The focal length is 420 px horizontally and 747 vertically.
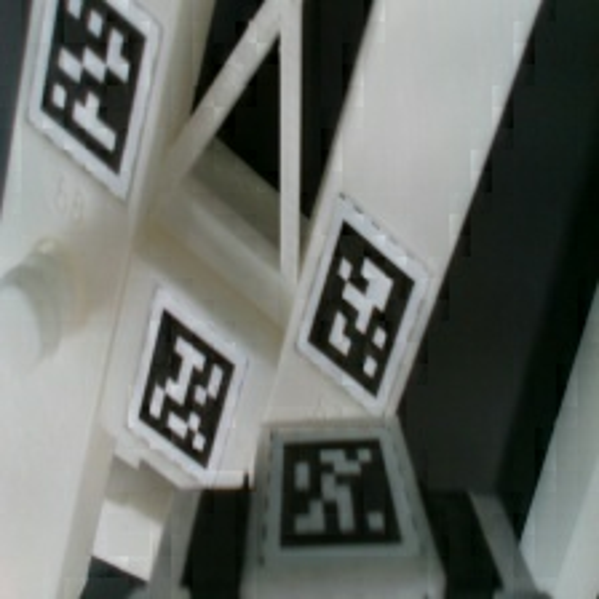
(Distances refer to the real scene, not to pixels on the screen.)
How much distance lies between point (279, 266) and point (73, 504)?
0.224 ft

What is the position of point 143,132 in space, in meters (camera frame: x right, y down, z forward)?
(-0.038, -0.022, 0.100)

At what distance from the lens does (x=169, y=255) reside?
109 mm

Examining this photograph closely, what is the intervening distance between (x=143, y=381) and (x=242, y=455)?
28mm

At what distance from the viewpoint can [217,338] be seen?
10.8 centimetres

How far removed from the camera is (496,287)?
0.204 meters

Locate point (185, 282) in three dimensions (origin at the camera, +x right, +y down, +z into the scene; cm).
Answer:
(-3.0, -0.2, 10.8)

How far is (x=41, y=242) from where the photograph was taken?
4.14 inches

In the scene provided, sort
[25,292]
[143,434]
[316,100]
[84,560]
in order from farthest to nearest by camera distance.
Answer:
1. [316,100]
2. [84,560]
3. [143,434]
4. [25,292]

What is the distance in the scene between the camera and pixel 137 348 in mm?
110

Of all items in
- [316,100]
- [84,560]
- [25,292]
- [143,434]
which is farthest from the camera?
[316,100]

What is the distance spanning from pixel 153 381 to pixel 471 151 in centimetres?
8.5

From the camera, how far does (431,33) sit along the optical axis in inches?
3.65

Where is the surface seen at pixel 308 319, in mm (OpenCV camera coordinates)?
(1, 3, 106)

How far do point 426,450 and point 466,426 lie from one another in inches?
0.84

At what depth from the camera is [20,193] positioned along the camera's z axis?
10.3cm

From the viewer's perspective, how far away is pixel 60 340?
0.101 meters

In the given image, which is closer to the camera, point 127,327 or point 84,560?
point 127,327

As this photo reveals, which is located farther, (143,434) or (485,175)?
(485,175)

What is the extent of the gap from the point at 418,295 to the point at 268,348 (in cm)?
3.9

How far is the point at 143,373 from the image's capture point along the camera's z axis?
111mm

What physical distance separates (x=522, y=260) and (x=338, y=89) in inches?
3.89
